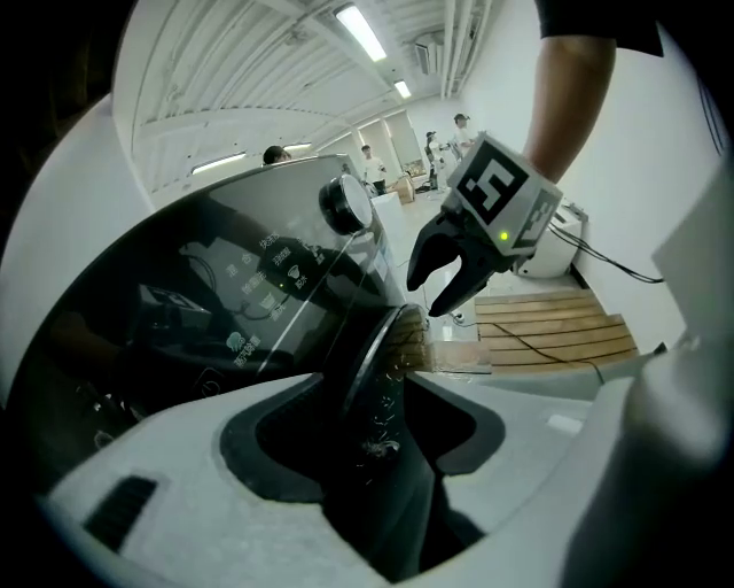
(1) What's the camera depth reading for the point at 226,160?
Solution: ~243.5 cm
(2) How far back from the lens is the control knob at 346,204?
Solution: ~15.9 cm
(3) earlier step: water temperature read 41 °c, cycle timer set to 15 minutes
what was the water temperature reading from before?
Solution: the water temperature read 41 °c.
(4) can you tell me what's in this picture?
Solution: a fisheye view of a glossy black appliance panel with a silver-rimmed dial, a dark gripper with a black and white square tag next to it, and a few people at the back of a white room.
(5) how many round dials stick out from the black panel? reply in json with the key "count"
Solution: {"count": 1}
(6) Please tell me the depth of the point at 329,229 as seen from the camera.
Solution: ~15.5 cm
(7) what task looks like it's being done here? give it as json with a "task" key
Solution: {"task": "using handheld grippers to operate an appliance with a black control panel"}
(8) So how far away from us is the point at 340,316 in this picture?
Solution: ~15.1 cm
